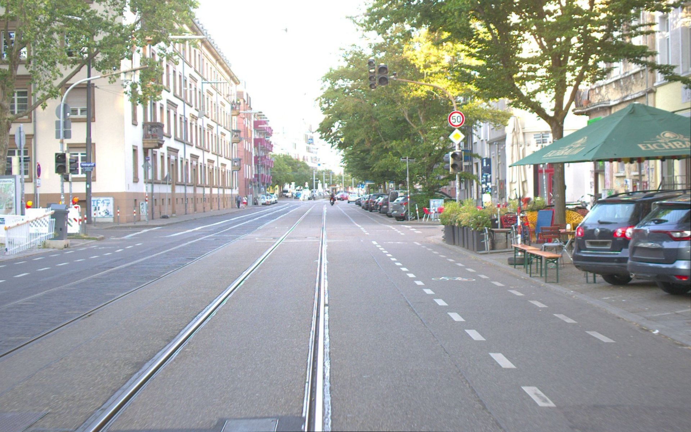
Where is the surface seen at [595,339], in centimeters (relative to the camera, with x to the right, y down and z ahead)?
(272, 137, 1332)

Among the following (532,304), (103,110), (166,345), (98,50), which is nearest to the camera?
(166,345)

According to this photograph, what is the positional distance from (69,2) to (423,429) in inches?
2033

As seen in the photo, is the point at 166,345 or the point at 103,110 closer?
the point at 166,345

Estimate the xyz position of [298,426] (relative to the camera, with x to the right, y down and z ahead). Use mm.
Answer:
(-298, 1412, 8148)

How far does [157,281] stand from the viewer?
22.5m

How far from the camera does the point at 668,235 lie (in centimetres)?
1665

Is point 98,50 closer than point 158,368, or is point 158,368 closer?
point 158,368

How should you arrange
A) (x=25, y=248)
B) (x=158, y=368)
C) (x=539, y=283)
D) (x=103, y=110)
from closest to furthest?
1. (x=158, y=368)
2. (x=539, y=283)
3. (x=25, y=248)
4. (x=103, y=110)

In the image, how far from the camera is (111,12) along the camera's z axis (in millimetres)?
66238

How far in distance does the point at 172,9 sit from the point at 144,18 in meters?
11.4

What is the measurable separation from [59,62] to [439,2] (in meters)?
38.7

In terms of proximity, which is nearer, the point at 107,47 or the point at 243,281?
the point at 243,281

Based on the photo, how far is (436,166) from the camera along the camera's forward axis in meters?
67.4

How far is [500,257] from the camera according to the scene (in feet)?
97.7

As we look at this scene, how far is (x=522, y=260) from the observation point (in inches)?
1054

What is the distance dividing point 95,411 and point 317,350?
146 inches

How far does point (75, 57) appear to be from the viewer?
55083 millimetres

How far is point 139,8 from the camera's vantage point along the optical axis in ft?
222

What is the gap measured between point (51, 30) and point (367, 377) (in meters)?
59.0

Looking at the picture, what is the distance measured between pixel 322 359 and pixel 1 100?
5793 cm

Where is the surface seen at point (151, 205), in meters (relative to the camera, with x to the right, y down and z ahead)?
(-11.07, -0.34, 71.15)

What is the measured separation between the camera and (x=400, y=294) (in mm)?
18977
